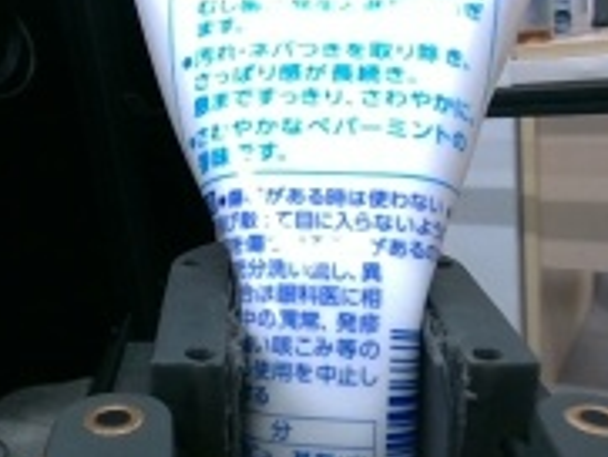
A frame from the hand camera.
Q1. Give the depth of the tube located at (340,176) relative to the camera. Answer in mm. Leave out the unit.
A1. 86

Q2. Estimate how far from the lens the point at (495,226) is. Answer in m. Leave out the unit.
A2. 1.374

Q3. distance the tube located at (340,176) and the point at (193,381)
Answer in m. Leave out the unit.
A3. 0.029

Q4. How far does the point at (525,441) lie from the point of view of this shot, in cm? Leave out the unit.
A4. 7.6

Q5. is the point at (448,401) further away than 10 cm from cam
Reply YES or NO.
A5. NO

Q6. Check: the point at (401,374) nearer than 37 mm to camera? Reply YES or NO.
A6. NO

